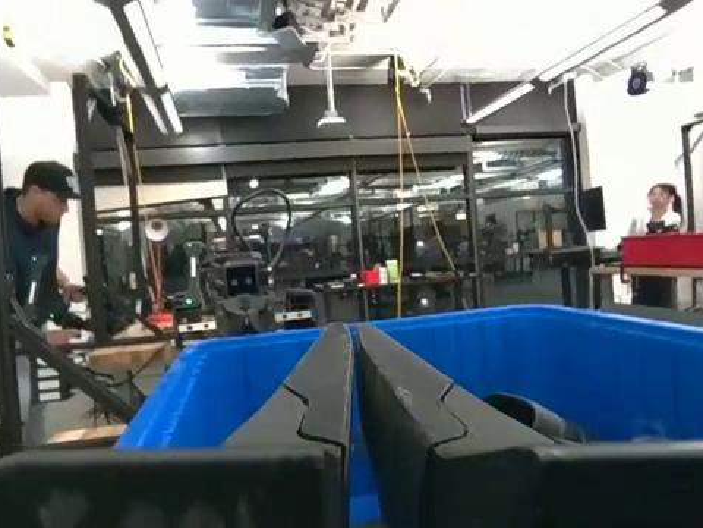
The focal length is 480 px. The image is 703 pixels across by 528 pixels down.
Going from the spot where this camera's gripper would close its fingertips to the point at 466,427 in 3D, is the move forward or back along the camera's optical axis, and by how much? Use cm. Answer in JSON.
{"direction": "back", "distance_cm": 4.7}

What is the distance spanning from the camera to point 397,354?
0.088 metres

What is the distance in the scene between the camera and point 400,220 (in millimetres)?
5204

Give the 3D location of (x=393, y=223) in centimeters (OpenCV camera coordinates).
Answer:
(44.8, -44.3, 530.1)

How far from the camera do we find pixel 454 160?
545.5 cm

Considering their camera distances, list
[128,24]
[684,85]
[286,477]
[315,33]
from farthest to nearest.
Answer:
[684,85] → [315,33] → [128,24] → [286,477]

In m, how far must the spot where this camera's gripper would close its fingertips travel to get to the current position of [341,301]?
4.779

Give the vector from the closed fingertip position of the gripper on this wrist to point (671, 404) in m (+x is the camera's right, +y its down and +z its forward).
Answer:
(0.267, 0.100, 0.311)

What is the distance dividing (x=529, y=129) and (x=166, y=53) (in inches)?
156.41

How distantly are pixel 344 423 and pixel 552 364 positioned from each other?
1.854ft

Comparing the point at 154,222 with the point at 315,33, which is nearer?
the point at 154,222

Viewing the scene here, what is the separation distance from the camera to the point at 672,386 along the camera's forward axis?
1.373 ft

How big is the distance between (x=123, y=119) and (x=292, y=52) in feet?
6.005

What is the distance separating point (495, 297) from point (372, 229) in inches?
62.32

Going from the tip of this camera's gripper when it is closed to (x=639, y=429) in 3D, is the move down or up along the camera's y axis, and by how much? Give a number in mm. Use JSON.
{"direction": "down", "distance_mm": 133}

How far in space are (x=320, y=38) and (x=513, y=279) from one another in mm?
3383

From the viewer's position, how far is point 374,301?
15.869ft

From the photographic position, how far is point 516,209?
5548 millimetres

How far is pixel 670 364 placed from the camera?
16.55 inches

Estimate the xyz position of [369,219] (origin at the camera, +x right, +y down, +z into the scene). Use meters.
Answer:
(0.192, -0.492, 5.286)

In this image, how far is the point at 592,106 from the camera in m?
5.431

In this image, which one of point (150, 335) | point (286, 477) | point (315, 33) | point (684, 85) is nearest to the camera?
point (286, 477)

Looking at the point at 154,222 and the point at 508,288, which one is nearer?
the point at 154,222

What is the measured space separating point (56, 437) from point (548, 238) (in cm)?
411.6

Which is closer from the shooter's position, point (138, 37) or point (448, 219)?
point (138, 37)

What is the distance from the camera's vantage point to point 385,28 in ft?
12.872

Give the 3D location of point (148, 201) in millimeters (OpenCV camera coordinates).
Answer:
(-2180, -669, 4971)
